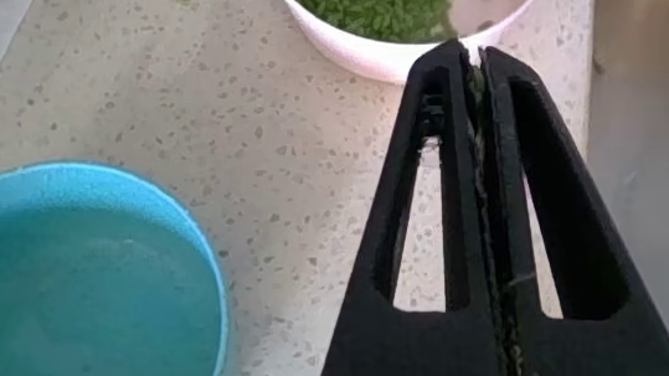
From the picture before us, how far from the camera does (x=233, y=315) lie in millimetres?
284

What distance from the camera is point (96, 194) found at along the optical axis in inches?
10.96

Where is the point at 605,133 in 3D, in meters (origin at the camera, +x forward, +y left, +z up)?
(0.463, -0.161, 0.032)

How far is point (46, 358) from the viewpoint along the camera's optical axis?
281mm

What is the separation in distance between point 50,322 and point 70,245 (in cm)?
2.7

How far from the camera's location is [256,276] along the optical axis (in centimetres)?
29.2

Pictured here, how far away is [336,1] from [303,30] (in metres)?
0.022

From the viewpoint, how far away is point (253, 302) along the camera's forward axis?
287 mm

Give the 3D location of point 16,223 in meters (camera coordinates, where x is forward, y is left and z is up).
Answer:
(0.285, 0.108, -0.012)

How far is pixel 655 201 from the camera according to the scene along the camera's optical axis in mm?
443

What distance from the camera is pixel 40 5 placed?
1.116 ft

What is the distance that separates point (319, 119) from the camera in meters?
0.316

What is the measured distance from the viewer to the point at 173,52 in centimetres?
33.0

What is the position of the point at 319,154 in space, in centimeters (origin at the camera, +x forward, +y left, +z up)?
(31.1, 0.5, 1.3)

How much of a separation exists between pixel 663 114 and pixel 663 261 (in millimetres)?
94

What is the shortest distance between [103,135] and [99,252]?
51 mm
